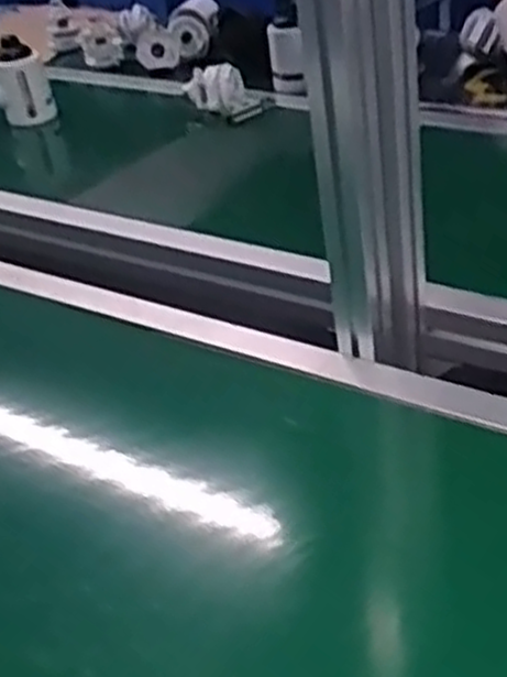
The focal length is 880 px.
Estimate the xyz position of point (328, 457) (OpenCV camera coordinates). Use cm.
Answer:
(7.9, 12.5, 91.7)

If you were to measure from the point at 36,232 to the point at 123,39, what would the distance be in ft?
2.37

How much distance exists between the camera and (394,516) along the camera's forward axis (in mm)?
946

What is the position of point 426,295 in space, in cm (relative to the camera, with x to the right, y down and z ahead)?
(17.2, -4.2, 87.5)

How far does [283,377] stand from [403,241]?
6.75 inches

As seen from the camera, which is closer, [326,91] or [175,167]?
[326,91]

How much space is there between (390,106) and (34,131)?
979 millimetres

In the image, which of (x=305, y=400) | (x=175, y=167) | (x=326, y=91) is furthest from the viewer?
(x=175, y=167)

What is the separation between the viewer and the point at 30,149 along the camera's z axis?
157.2cm

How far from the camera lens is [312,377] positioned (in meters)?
0.84

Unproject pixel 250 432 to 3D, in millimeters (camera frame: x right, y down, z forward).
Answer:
(-3, 98, 915)

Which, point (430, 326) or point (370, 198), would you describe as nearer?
point (370, 198)

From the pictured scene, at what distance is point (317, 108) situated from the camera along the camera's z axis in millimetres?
721

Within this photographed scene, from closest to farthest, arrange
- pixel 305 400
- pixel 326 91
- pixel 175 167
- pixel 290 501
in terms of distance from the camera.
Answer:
pixel 326 91, pixel 305 400, pixel 290 501, pixel 175 167

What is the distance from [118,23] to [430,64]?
0.64 meters

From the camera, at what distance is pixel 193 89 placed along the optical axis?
1.45 meters

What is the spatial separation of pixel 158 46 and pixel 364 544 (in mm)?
1093

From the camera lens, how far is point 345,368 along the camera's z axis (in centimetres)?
84.4

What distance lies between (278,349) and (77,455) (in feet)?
5.25

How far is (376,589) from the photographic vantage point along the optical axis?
99.5 centimetres

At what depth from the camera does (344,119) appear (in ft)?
2.32

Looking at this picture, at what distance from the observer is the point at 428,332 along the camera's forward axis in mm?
901
